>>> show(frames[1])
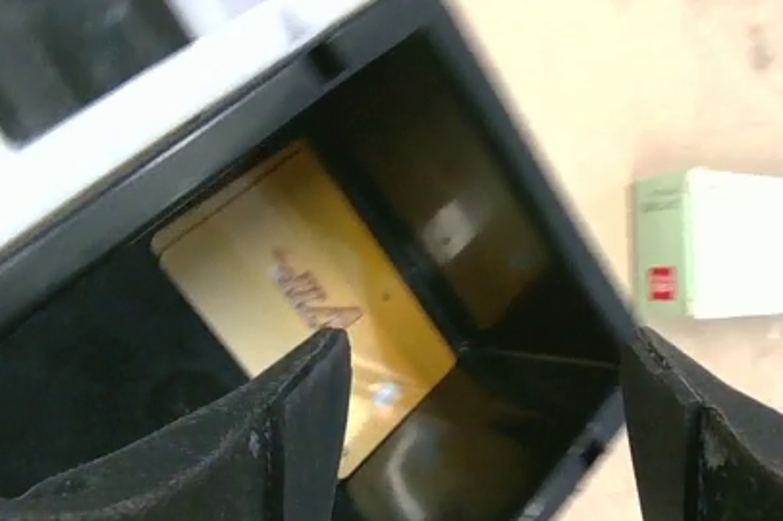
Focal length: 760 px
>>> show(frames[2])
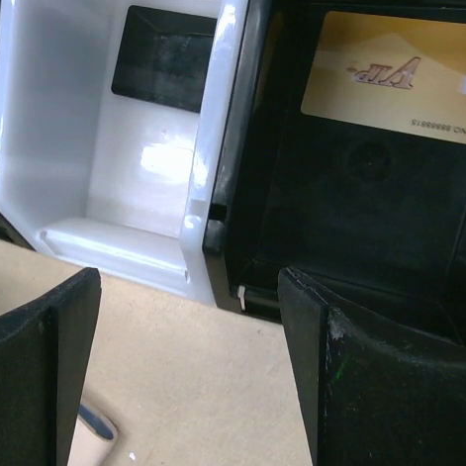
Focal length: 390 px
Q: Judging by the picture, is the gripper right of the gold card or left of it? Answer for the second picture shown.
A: Left.
